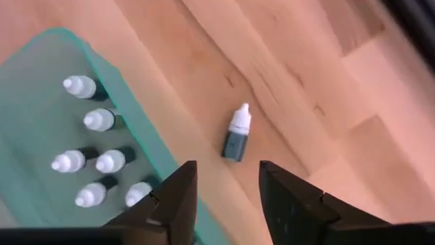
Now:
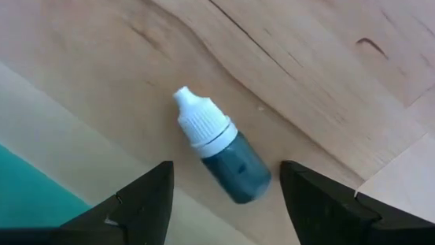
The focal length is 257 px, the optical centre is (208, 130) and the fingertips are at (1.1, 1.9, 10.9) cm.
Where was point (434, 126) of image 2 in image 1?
[346, 154]
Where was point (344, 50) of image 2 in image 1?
[308, 109]
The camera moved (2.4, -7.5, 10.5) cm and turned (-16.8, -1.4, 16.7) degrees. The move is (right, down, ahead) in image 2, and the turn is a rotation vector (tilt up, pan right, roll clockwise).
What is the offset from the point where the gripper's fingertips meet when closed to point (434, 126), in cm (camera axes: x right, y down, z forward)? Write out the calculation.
Match in image 1: (346, 154)
Lens distortion: small
Corrected for the turn = (346, 154) rotated by (16.8, 1.4, -16.7) degrees = (350, 34)
Shift in y = 34 - 126 = -92 px
Pixels from centre = 34 - 130 = -96 px
Depth = (focal length * move down - pixels from centre * move ahead) / shift = (257 * (-7.5) - (-96) * 10.5) / (-92) = (-1927.5 - (-1008)) / (-92) = -919.5 / (-92) = 10.0 cm
Right of the camera: about 9.0 cm
Down from the camera: about -0.2 cm
Offset = (right, down, depth) - fingertips = (9.0, -0.2, 10.0) - (1.1, 1.9, 10.9) = (7.9, -2.1, -0.9) cm
Between the fingers? no
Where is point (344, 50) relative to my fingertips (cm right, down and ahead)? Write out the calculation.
Match in image 1: (308, 109)
Lens distortion: small
Corrected for the turn = (308, 109) rotated by (16.8, 1.4, -16.7) degrees = (302, -4)
Shift in y = -4 - 50 = -54 px
Pixels from centre = -4 - 130 = -134 px
Depth = (focal length * move down - pixels from centre * move ahead) / shift = (257 * (-7.5) - (-134) * 10.5) / (-54) = (-1927.5 - (-1407)) / (-54) = -520.5 / (-54) = 9.6 cm
Right of the camera = (x - centre x) * depth / focal length = (344 - 208) * 9.6 / 257 = 5.1 cm
Down from the camera = (y - centre y) * depth / focal length = (50 - 130) * 9.6 / 257 = -3.0 cm
Offset = (right, down, depth) - fingertips = (5.1, -3.0, 9.6) - (1.1, 1.9, 10.9) = (4.0, -4.9, -1.3) cm
Between the fingers? no
